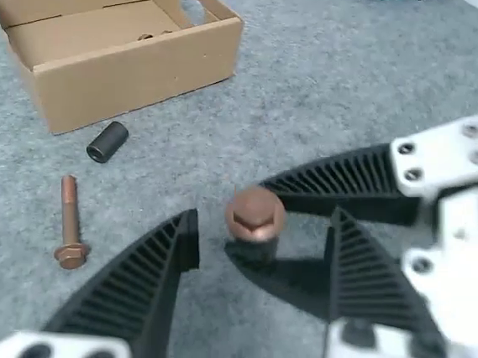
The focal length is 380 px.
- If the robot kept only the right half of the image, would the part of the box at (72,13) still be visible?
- No.
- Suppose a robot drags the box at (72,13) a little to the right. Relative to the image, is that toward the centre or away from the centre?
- Toward the centre.
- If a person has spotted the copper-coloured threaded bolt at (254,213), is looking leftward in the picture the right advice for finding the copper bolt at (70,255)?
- Yes.
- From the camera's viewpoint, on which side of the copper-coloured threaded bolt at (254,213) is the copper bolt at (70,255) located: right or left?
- Left.
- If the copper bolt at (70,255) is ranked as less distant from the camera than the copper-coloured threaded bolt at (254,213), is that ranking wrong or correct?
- Wrong.
